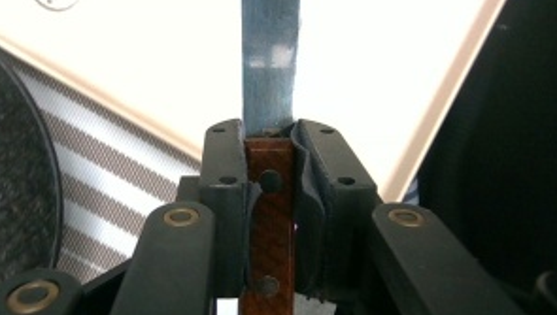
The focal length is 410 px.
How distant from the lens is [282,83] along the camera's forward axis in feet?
0.331

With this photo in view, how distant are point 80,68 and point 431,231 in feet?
0.616

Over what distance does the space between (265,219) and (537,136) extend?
0.781 ft

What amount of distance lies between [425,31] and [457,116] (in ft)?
0.194

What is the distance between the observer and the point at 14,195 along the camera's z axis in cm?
18.0

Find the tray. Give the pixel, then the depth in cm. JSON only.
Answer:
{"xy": [151, 33], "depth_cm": 21.0}

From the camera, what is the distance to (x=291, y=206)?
0.324 feet

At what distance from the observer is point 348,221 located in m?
0.081

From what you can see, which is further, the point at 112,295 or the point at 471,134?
the point at 471,134

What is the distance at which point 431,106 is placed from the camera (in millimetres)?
245

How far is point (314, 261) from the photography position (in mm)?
83

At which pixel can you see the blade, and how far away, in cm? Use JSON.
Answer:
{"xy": [270, 42], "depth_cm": 9.7}

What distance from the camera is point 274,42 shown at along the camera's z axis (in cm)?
9.8

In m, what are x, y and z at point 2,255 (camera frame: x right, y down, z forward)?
(-0.129, 0.046, 0.179)

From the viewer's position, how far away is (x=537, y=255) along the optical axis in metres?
0.272

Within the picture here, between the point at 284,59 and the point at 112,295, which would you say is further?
the point at 284,59

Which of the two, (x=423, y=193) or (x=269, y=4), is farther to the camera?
(x=423, y=193)

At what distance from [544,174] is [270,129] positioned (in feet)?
0.769

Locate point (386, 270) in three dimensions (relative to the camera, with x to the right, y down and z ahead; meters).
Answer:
(0.018, 0.019, 0.071)
